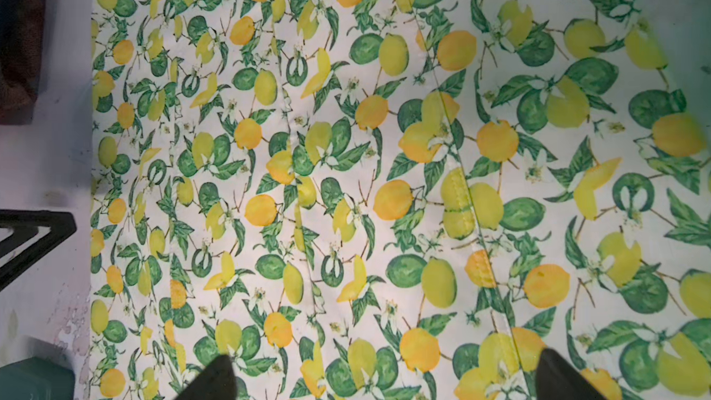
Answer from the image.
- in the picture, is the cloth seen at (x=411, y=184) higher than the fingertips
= yes
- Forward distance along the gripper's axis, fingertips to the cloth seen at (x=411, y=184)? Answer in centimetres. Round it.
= 14
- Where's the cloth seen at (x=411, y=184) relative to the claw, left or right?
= right
